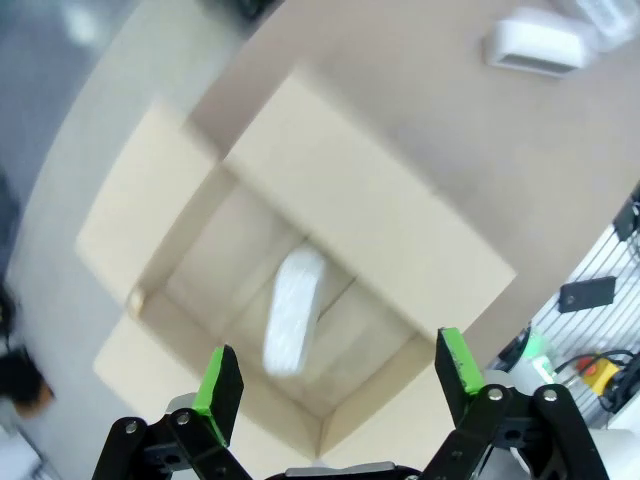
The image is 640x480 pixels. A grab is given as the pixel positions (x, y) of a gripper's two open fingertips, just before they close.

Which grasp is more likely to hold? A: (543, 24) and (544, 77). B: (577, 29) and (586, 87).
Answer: A

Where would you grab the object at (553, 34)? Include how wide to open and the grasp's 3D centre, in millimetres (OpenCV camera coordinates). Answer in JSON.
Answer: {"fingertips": [[536, 23], [540, 76]], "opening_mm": 81, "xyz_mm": [296, -260, 372]}

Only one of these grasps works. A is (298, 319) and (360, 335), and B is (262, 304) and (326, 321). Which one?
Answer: B

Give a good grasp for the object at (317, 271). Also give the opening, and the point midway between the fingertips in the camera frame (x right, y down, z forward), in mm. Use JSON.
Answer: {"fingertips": [[267, 304], [321, 317]], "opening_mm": 75, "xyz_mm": [-32, 92, 482]}

